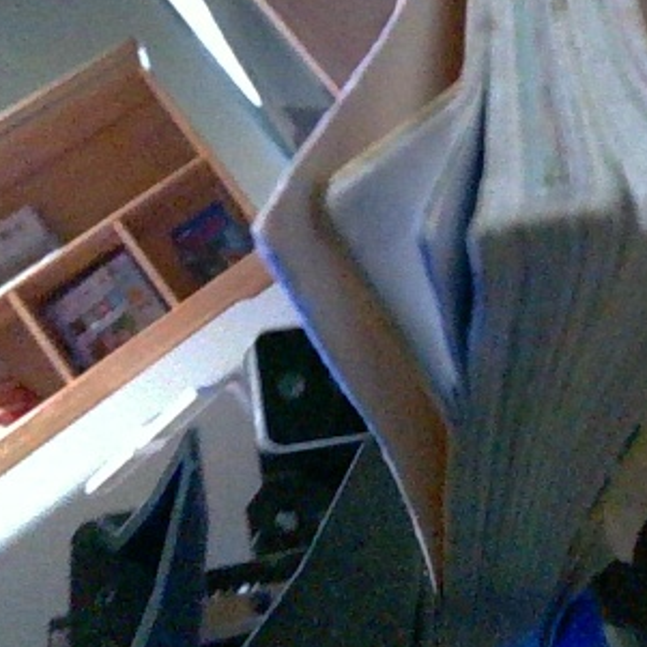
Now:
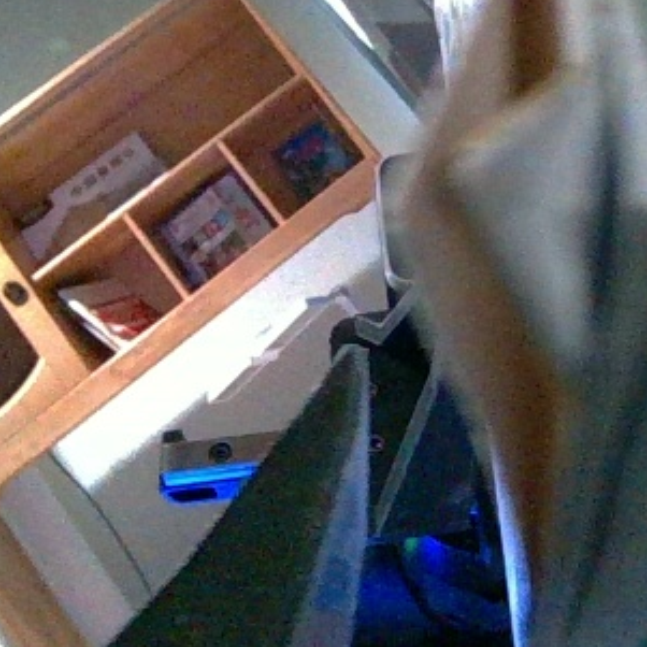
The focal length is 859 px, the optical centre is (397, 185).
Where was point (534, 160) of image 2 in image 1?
moved
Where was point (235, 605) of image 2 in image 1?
on the gripper
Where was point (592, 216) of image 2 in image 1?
moved
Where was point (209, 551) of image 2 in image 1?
on the gripper
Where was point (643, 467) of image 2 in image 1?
on the gripper
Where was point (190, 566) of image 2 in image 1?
on the gripper
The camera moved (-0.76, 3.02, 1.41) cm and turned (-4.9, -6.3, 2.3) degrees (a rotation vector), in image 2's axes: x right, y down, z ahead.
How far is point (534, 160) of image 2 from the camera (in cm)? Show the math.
In image 1: it moved, so can't triangulate
Depth by eye ≈ 6.6 cm
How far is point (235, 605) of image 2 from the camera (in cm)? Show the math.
In image 1: it moves with the camera, so can't triangulate
Depth by eye ≈ 6.3 cm
